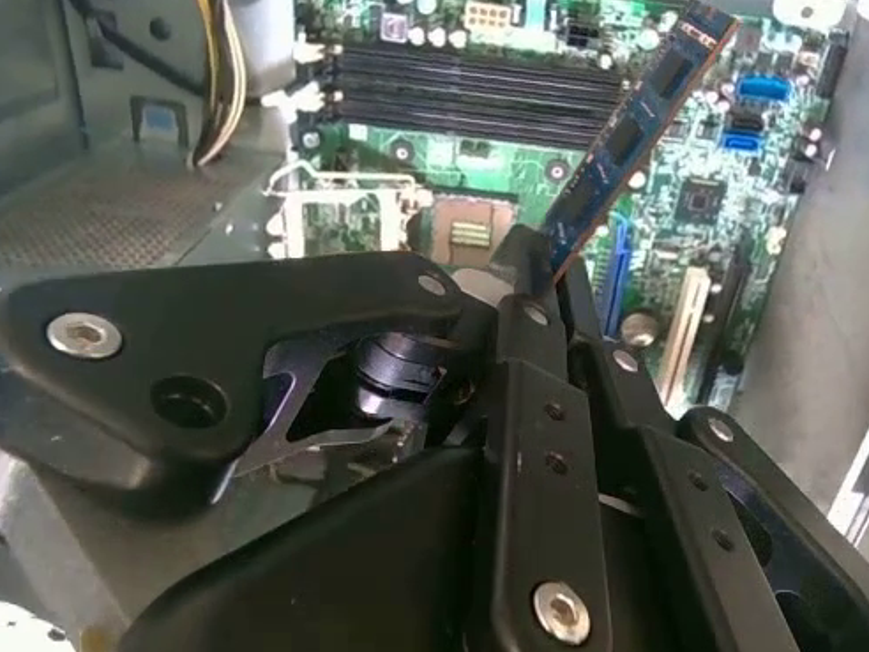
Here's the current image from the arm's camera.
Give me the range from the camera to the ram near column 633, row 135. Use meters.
about 0.141 m
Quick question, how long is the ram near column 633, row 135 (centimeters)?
about 5.9 cm
